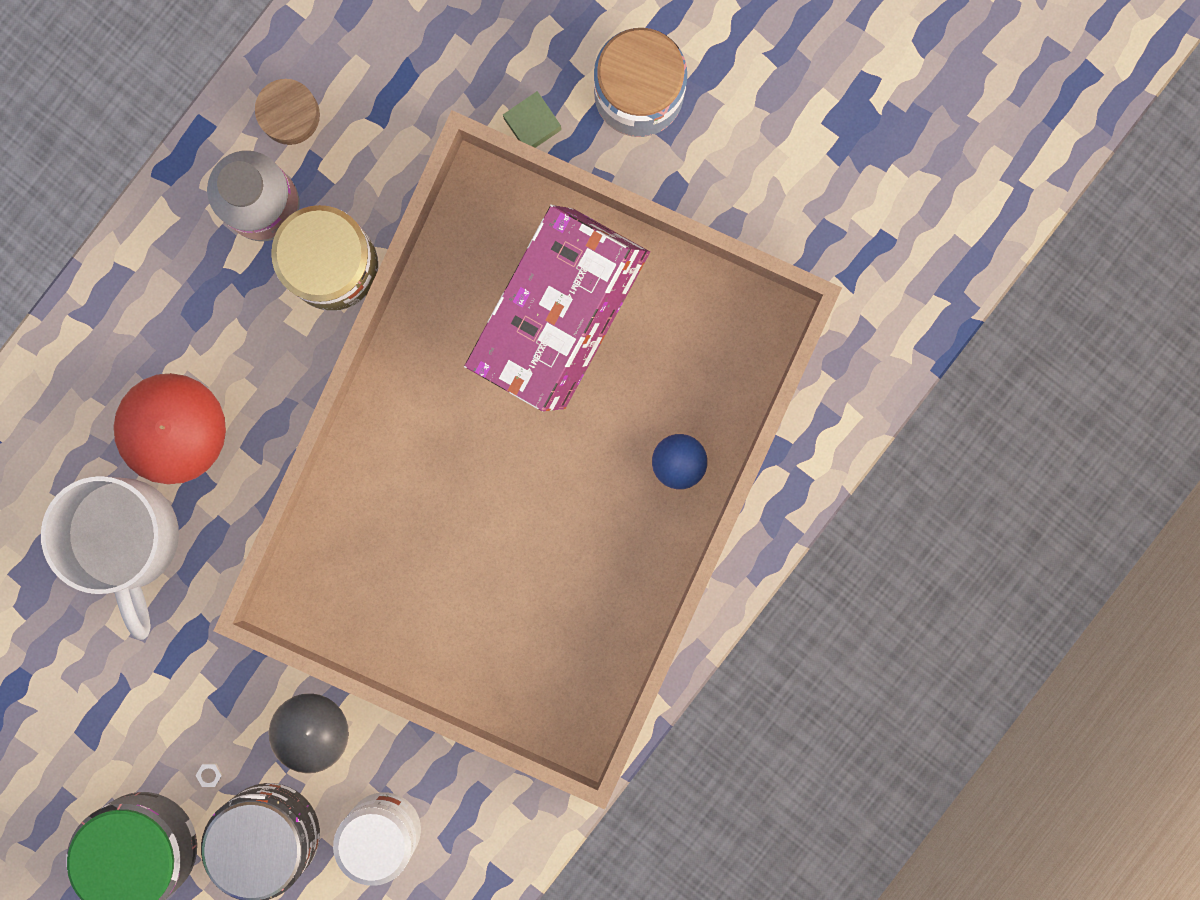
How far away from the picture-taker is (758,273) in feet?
7.987

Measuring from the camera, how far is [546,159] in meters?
2.372

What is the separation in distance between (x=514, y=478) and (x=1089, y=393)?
1.079 metres

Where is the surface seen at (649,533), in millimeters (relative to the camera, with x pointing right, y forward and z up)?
(36, 2440, -60)

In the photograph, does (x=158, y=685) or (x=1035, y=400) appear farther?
(x=1035, y=400)

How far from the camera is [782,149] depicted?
2447mm

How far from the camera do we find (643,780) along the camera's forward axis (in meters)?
3.360

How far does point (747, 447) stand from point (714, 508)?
5.0cm

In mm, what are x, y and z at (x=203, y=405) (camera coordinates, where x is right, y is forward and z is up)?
(-278, 2384, 31)

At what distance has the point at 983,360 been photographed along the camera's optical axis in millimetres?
3368

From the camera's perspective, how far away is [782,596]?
336.4cm

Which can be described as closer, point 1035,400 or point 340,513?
point 340,513

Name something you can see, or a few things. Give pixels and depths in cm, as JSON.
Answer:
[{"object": "block", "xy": [532, 121], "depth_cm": 241.8}, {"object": "can", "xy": [377, 839], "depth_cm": 230.5}]

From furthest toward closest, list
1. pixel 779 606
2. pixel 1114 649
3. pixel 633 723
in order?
1. pixel 779 606
2. pixel 1114 649
3. pixel 633 723

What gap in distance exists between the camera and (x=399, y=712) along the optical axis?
2365 mm

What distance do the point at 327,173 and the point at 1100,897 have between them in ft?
2.492

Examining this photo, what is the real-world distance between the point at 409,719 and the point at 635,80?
0.470m

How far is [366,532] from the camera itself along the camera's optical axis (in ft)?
8.004
